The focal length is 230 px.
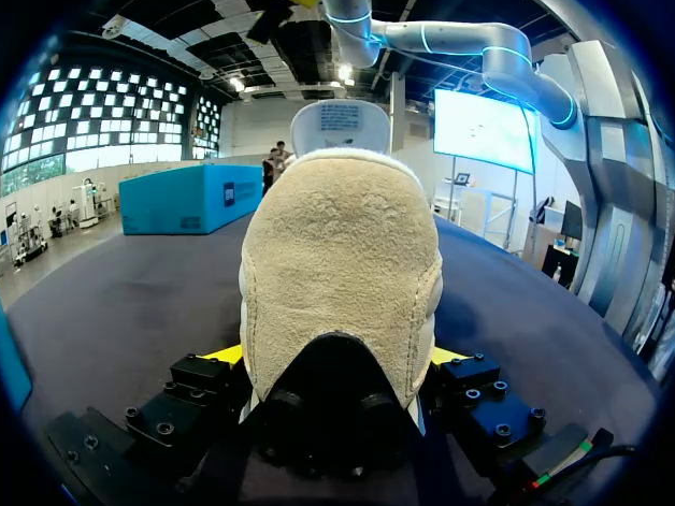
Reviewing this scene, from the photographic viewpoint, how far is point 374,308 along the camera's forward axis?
7.4 centimetres

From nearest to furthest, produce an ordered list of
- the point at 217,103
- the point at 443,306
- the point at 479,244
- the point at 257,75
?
the point at 443,306 → the point at 479,244 → the point at 257,75 → the point at 217,103

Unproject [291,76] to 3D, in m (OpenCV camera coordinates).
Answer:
(-1.136, -4.438, 4.362)

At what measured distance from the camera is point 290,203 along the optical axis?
0.077 meters

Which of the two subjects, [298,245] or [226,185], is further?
[226,185]

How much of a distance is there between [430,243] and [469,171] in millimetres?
4284

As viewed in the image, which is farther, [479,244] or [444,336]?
[479,244]

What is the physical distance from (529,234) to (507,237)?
13.39 inches

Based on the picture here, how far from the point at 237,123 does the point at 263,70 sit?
2.027 meters

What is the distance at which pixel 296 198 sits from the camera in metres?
0.076

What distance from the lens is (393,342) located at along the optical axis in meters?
0.073

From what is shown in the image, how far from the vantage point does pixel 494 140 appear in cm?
144.2

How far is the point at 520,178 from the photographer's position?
241.8 centimetres

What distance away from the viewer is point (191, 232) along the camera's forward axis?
394 millimetres

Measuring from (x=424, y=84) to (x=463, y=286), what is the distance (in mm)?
5854

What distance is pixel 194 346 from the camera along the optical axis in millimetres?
131

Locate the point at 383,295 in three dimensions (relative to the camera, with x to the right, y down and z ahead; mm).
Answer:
(16, 15, 75)

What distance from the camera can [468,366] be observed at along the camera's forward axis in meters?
0.074

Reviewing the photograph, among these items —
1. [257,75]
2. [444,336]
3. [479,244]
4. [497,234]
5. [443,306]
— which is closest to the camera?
[444,336]

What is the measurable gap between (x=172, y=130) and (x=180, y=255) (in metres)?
6.867

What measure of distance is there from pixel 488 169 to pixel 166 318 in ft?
13.471

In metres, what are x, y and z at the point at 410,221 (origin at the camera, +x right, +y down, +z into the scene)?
(0.026, -0.011, 0.077)

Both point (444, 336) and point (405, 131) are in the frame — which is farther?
point (405, 131)
